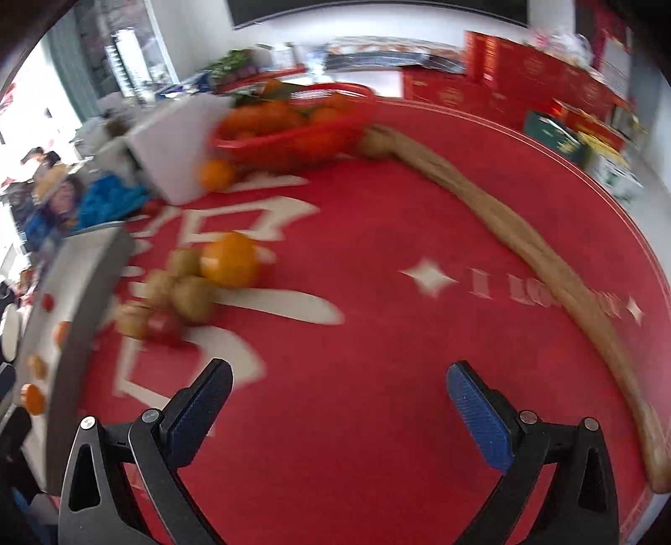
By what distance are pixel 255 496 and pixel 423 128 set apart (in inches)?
13.55

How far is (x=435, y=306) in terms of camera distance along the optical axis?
0.428ft

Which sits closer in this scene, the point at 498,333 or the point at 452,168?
the point at 498,333

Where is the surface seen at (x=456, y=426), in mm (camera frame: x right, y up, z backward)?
(54, -64, -97)

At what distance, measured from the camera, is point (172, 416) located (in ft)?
0.207

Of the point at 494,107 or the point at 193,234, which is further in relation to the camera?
the point at 494,107

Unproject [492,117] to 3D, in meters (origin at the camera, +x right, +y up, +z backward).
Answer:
(0.731, 0.803, -0.867)

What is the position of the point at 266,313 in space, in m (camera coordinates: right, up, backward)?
(-0.041, -0.015, -0.142)

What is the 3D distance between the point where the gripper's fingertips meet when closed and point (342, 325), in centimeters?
1.7

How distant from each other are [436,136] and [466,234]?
0.147 metres

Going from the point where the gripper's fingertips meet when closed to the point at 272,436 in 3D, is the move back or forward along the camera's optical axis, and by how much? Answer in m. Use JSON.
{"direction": "back", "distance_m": 0.023}

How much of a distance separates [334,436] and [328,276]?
0.284 feet

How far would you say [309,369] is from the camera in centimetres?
12.2

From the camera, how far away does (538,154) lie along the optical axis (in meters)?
0.204

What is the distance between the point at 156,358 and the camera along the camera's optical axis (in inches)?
5.31

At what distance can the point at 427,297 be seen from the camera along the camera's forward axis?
13.4 centimetres

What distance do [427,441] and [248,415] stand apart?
87 millimetres

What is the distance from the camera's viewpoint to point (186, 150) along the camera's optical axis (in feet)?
0.603

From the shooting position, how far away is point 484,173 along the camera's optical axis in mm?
187

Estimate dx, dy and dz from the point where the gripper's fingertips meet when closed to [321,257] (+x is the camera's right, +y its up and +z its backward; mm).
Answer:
(-11, 54, -28)

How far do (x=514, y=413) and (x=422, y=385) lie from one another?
5.1 cm

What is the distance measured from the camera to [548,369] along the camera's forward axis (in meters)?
0.099

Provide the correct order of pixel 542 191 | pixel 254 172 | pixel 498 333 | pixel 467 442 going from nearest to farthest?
1. pixel 467 442
2. pixel 498 333
3. pixel 542 191
4. pixel 254 172

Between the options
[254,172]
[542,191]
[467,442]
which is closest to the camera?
[467,442]

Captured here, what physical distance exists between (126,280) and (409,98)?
1.296 meters

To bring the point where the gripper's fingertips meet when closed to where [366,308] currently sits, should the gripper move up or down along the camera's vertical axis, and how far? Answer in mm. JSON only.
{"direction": "up", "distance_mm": 25}

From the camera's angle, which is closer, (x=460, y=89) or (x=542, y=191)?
(x=542, y=191)
